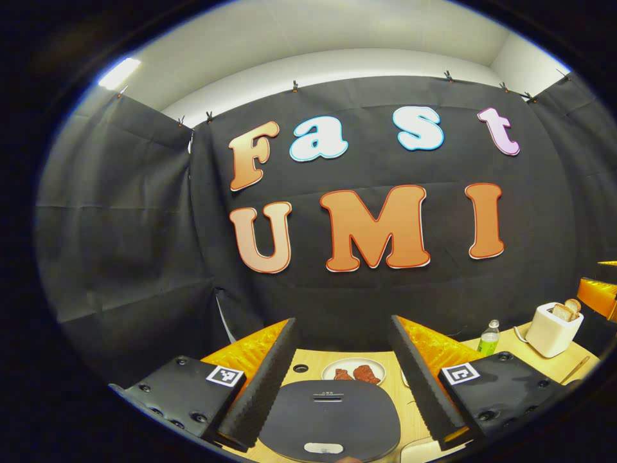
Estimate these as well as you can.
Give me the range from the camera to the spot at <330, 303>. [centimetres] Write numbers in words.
seventy-three centimetres
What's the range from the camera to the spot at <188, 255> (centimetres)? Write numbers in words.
eighty-nine centimetres
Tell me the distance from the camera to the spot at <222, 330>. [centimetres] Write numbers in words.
ninety-six centimetres
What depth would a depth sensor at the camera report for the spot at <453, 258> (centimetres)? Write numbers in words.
fifty-six centimetres
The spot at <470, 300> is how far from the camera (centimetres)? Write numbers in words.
fifty-one centimetres
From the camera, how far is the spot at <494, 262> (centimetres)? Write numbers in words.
forty-eight centimetres
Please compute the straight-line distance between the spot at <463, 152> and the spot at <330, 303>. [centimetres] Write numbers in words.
eighty-three centimetres
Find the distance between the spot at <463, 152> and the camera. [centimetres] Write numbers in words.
fifty-four centimetres
